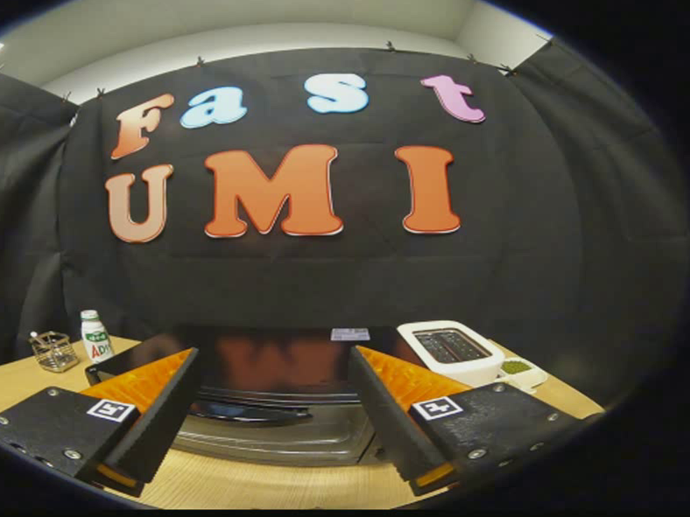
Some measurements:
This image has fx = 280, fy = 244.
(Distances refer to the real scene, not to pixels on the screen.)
A straight line from the spot at pixel (x=280, y=232) to the spot at pixel (x=381, y=174) would be 32.8 cm long.
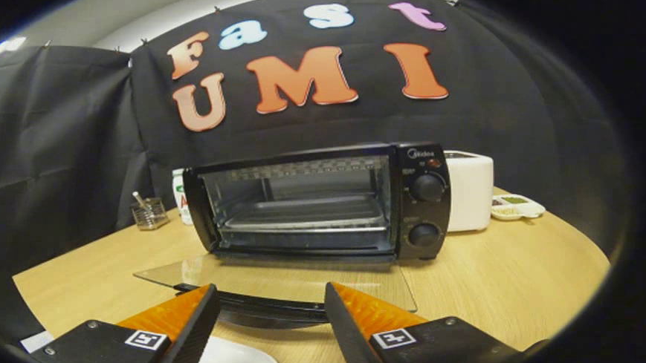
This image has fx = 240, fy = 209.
A straight line from the spot at pixel (x=93, y=289) to the spot at pixel (x=224, y=45) would be 107.0 cm long.
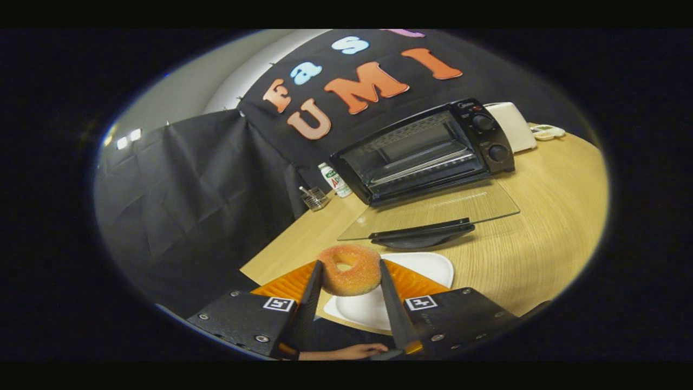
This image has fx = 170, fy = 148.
A straight line from the spot at pixel (x=357, y=188) to the spot at pixel (x=322, y=124) would be 73.2 cm long.
